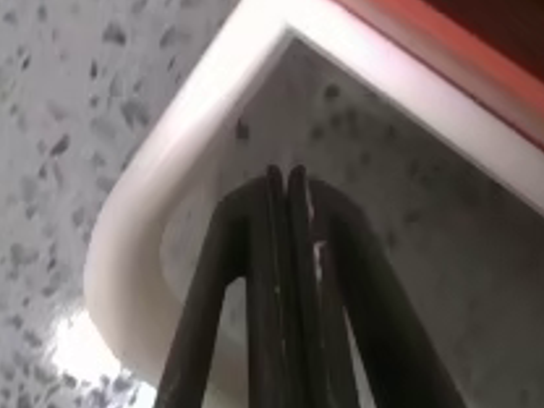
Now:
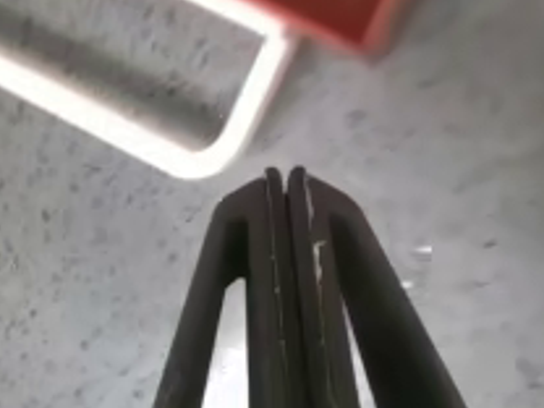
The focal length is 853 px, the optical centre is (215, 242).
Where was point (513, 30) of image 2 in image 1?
out of view
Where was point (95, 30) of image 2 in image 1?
out of view
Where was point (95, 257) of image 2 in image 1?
out of view
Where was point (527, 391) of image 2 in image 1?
out of view
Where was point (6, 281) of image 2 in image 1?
out of view
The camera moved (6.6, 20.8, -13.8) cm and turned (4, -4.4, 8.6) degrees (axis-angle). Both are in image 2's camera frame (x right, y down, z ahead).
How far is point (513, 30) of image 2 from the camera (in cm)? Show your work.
Match in image 1: out of view, so can't triangulate
Estimated depth ≈ 26.6 cm
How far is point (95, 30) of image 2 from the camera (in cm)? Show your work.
Match in image 1: out of view, so can't triangulate
Estimated depth ≈ 29.9 cm
